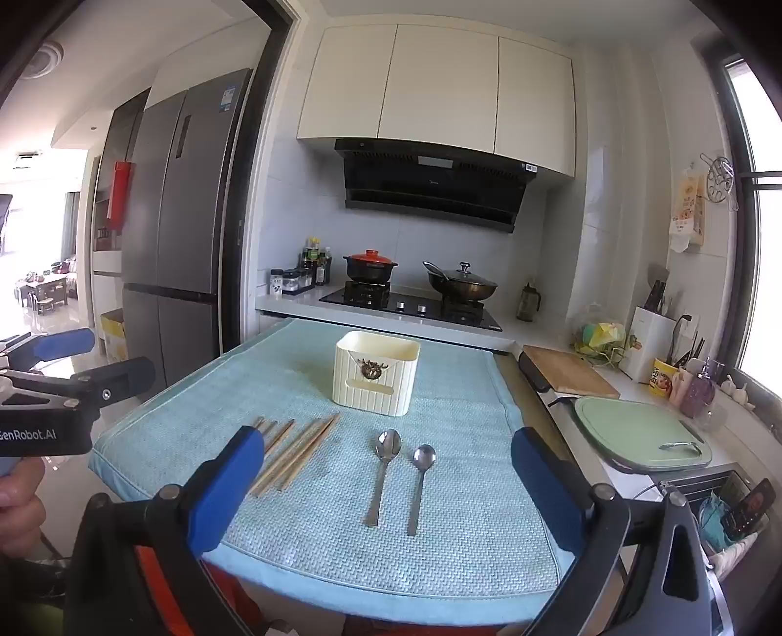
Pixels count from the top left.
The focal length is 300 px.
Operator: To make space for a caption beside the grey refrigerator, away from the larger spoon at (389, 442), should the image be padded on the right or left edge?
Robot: left
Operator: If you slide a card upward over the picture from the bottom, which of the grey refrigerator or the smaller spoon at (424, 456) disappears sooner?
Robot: the smaller spoon
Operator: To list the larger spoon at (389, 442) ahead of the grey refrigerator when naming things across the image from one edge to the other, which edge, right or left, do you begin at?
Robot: right
